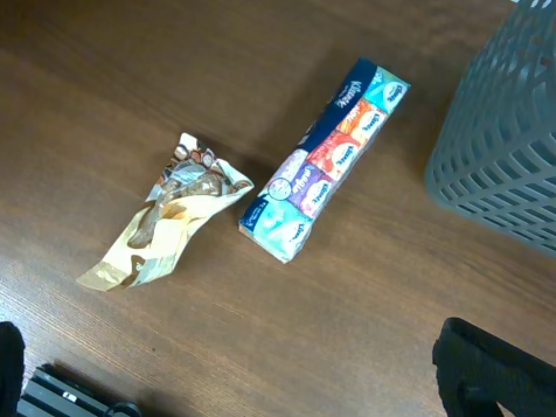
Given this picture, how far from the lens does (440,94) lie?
21.72 inches

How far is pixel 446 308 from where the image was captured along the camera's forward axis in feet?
1.589

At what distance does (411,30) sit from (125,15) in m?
0.415

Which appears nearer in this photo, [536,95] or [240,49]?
[536,95]

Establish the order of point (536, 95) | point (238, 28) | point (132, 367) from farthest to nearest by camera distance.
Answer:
point (238, 28) → point (132, 367) → point (536, 95)

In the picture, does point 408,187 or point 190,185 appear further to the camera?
point 408,187

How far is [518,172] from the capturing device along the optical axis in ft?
1.094

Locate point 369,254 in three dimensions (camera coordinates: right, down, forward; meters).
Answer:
(0.114, 0.057, 0.488)

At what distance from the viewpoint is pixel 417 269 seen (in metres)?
0.491

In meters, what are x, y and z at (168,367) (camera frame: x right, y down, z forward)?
(-0.127, 0.184, 0.429)

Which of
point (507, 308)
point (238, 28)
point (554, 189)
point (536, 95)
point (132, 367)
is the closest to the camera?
point (536, 95)

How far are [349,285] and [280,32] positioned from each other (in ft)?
1.197

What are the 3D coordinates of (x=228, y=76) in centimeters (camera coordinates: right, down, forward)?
(-6.9, -18.2, 52.0)

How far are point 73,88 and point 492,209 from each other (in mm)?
538

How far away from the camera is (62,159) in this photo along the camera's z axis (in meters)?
0.466

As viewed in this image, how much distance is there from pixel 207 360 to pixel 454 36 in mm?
567

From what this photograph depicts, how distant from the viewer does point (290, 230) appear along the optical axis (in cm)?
42.1

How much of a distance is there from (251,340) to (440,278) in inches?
9.79

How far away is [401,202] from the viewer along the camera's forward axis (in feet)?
1.667

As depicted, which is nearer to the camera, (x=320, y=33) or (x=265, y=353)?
(x=265, y=353)

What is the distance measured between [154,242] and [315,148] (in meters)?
0.210

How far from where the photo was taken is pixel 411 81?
21.71 inches

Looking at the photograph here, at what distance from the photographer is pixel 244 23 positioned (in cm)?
54.1
